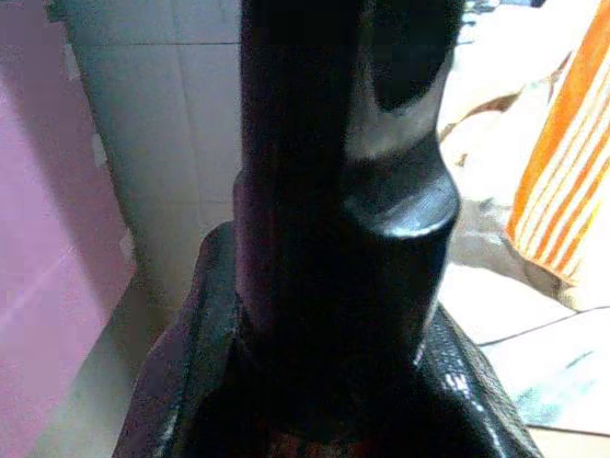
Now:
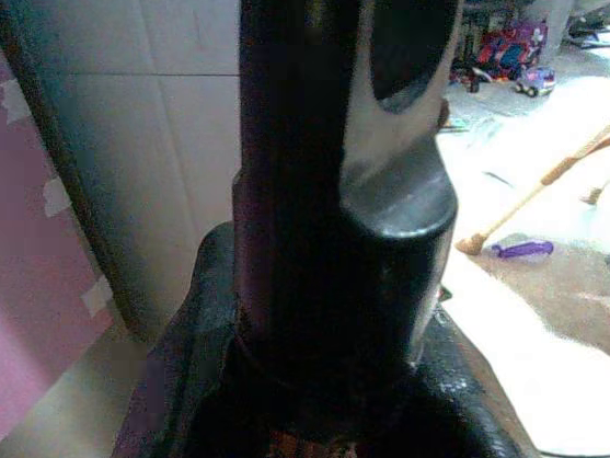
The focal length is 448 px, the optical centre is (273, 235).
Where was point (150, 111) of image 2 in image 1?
[170, 75]
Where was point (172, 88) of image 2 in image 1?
[195, 54]
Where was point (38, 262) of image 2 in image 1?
[93, 206]
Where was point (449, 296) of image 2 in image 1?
hidden
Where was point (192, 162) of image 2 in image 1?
[206, 119]
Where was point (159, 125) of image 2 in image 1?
[178, 87]
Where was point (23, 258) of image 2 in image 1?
[84, 201]
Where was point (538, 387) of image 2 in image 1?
[448, 302]
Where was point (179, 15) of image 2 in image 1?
out of view
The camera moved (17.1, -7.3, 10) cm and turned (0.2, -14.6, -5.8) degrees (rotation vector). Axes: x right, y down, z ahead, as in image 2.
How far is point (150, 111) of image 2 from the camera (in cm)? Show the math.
Match in image 1: (170, 75)
Lens distortion: small
With the camera's turn undone = (170, 75) rotated by (-0.2, 14.6, 5.8) degrees = (302, 76)
Parallax in x = 302 - 150 = 152 px
Pixels from centre = 302 - 273 = 29 px
Depth = (focal length × move right - pixels from centre × move ahead) / parallax = (448 × 17.1 - 29 × 10) / 152 = (7660.8 - 290) / 152 = 7370.8 / 152 = 48.5 cm
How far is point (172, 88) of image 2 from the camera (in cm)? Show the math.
Match in image 1: (195, 54)
Lens distortion: small
With the camera's turn undone = (195, 54) rotated by (-0.2, 14.6, 5.8) degrees = (328, 56)
Parallax in x = 328 - 172 = 156 px
Pixels from centre = 328 - 273 = 55 px
Depth = (focal length × move right - pixels from centre × move ahead) / parallax = (448 × 17.1 - 55 × 10) / 156 = (7660.8 - 550) / 156 = 7110.8 / 156 = 45.6 cm
